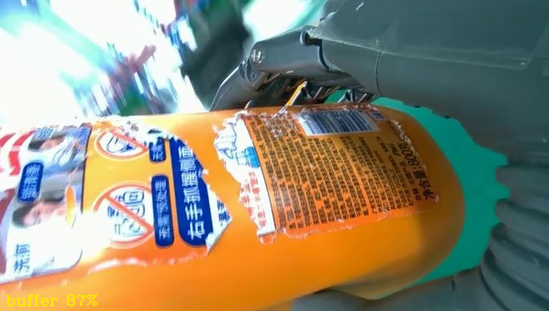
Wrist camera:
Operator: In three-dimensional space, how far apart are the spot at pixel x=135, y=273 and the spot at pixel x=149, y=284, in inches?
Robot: 0.2 inches
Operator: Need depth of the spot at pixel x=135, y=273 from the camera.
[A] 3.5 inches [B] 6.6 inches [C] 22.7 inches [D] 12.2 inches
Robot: A
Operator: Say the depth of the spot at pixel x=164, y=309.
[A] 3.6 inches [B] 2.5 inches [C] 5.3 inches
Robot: A
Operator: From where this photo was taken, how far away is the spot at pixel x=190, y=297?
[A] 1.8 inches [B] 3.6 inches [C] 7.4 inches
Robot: B
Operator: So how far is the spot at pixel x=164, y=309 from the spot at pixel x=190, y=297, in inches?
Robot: 0.3 inches
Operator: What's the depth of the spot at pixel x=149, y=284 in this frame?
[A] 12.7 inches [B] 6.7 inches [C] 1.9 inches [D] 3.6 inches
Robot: D
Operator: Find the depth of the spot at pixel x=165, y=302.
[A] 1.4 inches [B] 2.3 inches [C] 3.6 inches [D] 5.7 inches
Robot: C
